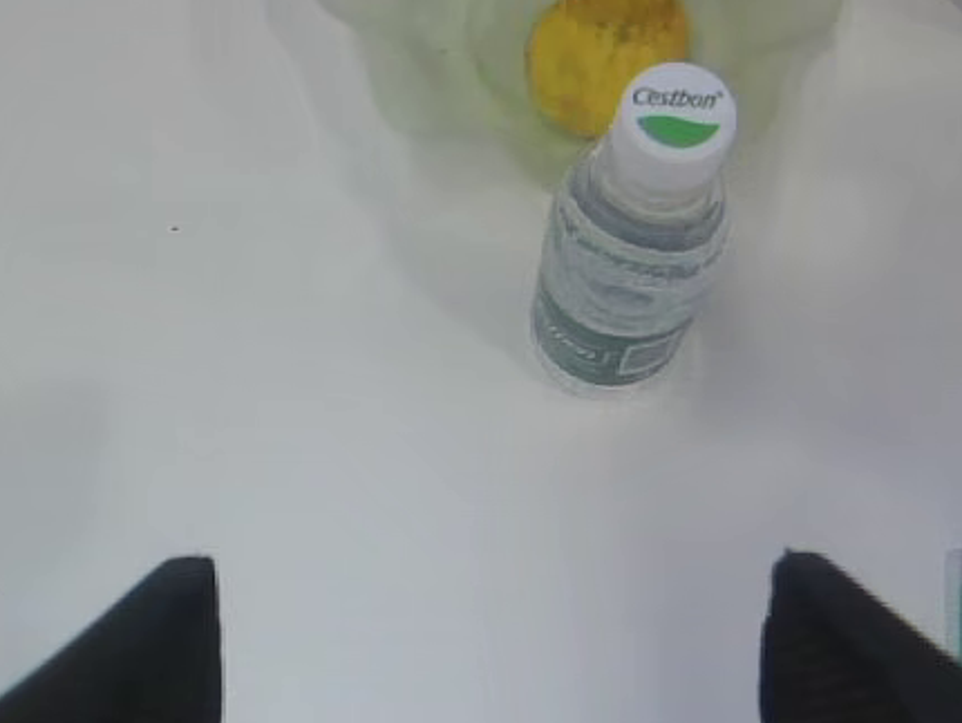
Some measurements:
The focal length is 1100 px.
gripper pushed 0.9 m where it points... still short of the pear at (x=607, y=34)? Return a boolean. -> false
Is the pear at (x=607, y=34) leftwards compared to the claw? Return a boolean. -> false
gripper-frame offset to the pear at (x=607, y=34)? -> 0.049 m to the right; 0.031 m up; 0.348 m forward
